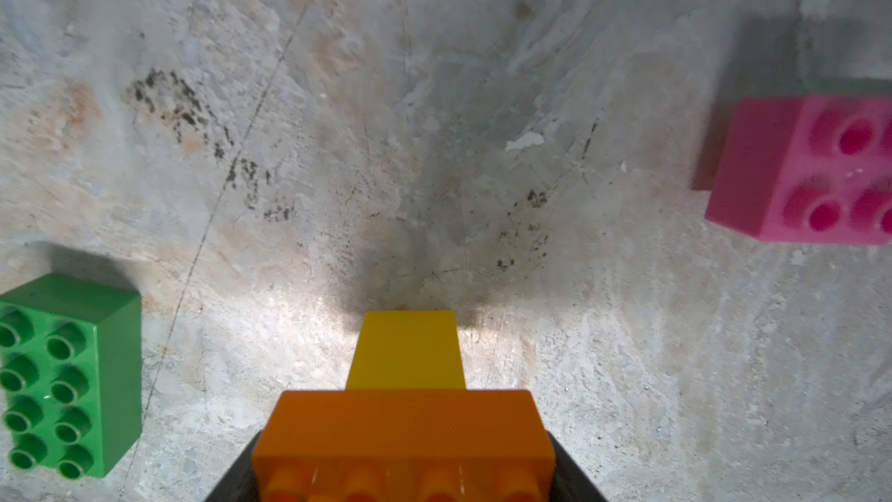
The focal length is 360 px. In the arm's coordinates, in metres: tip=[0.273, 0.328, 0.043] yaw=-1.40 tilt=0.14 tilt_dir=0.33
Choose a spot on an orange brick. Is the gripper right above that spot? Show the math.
Orange brick: pixel (395, 475)
Where the gripper would land: (409, 451)
Error right in the image: about -0.002 m
Error up in the image: about 0.016 m (measured in the arm's xy plane; from this camera angle, the point appears below the landing spot)
Image right, in the arm's axes = (cos(yaw), sin(yaw)) = (cos(-1.40), sin(-1.40)) = (0.170, -0.985)
Image up, in the arm's axes = (-sin(yaw), cos(yaw)) = (0.985, 0.170)
Move = error right * image right + error up * image up = -0.002 * (0.170, -0.985) + 0.016 * (0.985, 0.170) = (0.015, 0.005) m
Target = tip + move = (0.273, 0.328) + (0.015, 0.005) = (0.288, 0.333) m
Distance to move = sqrt(0.015^2 + 0.005^2) = 0.016 m
Lined up (within 0.02 m)? 0.016 < 0.02, so yes
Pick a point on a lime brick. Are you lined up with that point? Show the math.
Lime brick: pixel (66, 328)
Where the gripper would land: (409, 451)
Error right in the image: about -0.105 m
Error up in the image: about 0.022 m
Image right, in the arm's axes = (cos(yaw), sin(yaw)) = (cos(-1.40), sin(-1.40)) = (0.170, -0.985)
Image up, in the arm's axes = (-sin(yaw), cos(yaw)) = (0.985, 0.170)
Move = error right * image right + error up * image up = -0.105 * (0.170, -0.985) + 0.022 * (0.985, 0.170) = (0.004, 0.107) m
Target = tip + move = (0.273, 0.328) + (0.004, 0.107) = (0.277, 0.435) m
Distance to move = sqrt(0.004^2 + 0.107^2) = 0.107 m
Lined up (within 0.02 m)? 0.107 >= 0.02, so no
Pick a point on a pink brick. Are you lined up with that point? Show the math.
Pink brick: pixel (810, 172)
Where the gripper would land: (409, 451)
Error right in the image: about 0.093 m
Error up in the image: about 0.068 m
Image right, in the arm's axes = (cos(yaw), sin(yaw)) = (cos(-1.40), sin(-1.40)) = (0.170, -0.985)
Image up, in the arm's axes = (-sin(yaw), cos(yaw)) = (0.985, 0.170)
Move = error right * image right + error up * image up = 0.093 * (0.170, -0.985) + 0.068 * (0.985, 0.170) = (0.083, -0.080) m
Target = tip + move = (0.273, 0.328) + (0.083, -0.080) = (0.356, 0.248) m
Distance to move = sqrt(0.083^2 + (-0.080)^2) = 0.115 m
Lined up (within 0.02 m)? 0.115 >= 0.02, so no
